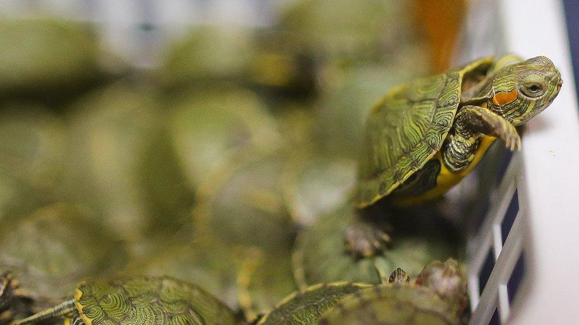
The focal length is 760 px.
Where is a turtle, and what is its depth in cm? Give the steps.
Location: (443, 134)
Endpoints: (345, 235), (543, 56)
Span in pixels = sqrt((543 - 345)^2 + (235 - 56)^2) = 267 px
Real span: about 7.0 cm
Distance from the camera = focal length * real span / span in pixels = 760 * 7.0 / 267 = 19.9 cm
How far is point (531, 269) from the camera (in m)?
0.17
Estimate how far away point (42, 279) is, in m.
0.23
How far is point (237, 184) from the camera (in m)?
0.28
